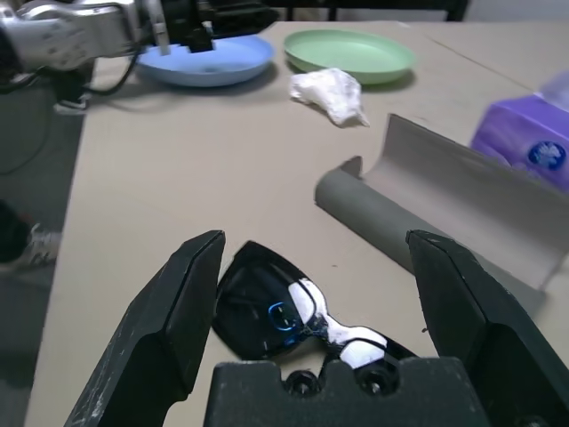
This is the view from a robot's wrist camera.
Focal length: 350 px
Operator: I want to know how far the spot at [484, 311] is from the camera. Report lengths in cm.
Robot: Around 8.1 centimeters.
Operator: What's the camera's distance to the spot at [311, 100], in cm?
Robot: Around 39.7 centimeters.
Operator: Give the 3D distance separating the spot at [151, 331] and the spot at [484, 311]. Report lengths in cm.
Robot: Around 7.5 centimeters.
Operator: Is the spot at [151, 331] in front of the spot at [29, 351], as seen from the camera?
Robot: Yes.
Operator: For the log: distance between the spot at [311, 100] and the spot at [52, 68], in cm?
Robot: Around 26.6 centimeters.
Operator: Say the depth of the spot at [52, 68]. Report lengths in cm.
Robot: Around 34.2 centimeters.
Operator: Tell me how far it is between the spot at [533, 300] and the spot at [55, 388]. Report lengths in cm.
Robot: Around 24.0 centimeters.
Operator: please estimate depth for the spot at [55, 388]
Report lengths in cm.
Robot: Around 15.4 centimeters.
